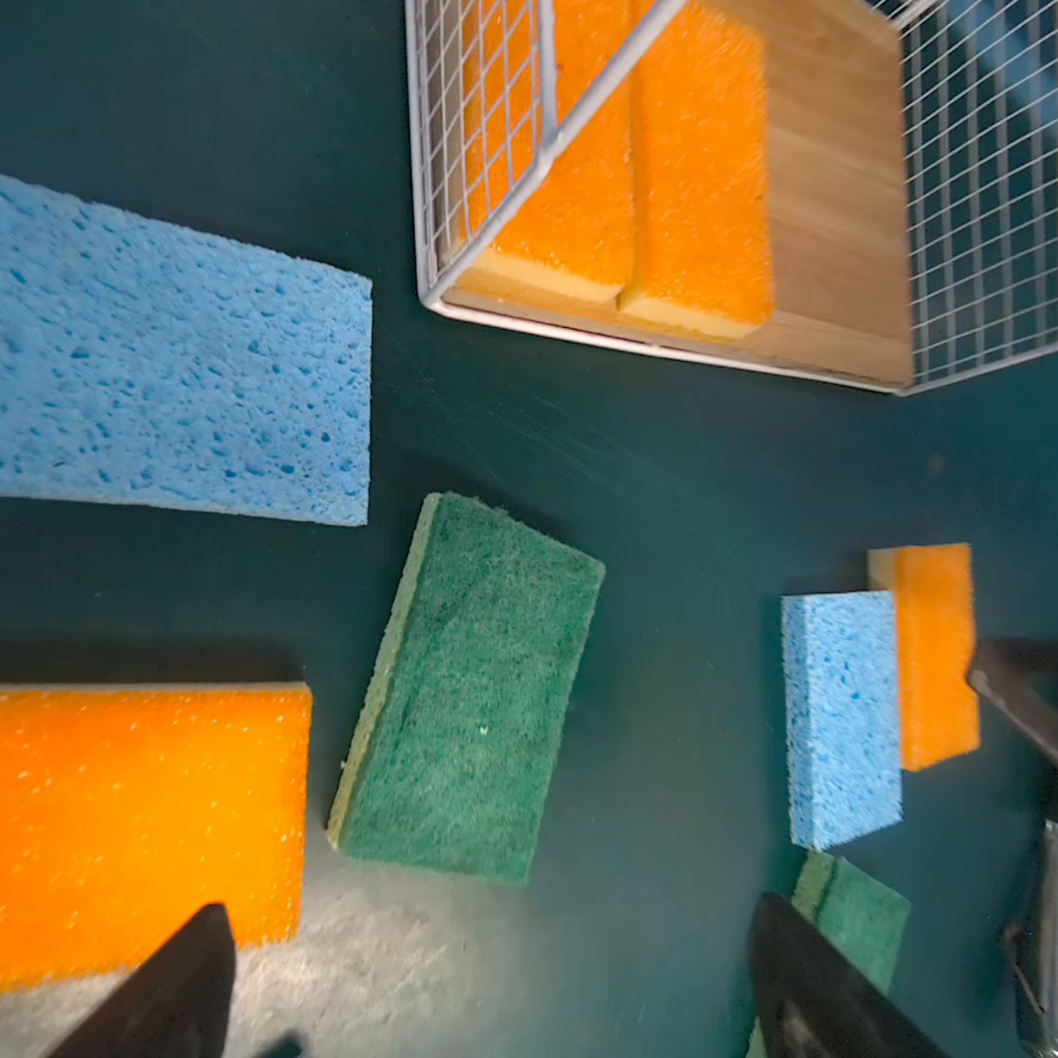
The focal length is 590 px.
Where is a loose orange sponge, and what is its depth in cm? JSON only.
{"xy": [31, 835], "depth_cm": 15.1}
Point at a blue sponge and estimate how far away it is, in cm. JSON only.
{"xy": [115, 376], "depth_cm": 15.9}
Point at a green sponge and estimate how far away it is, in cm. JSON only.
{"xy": [473, 685], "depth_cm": 19.8}
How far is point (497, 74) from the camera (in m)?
0.181
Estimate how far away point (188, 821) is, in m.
0.163
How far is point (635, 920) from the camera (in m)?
0.255
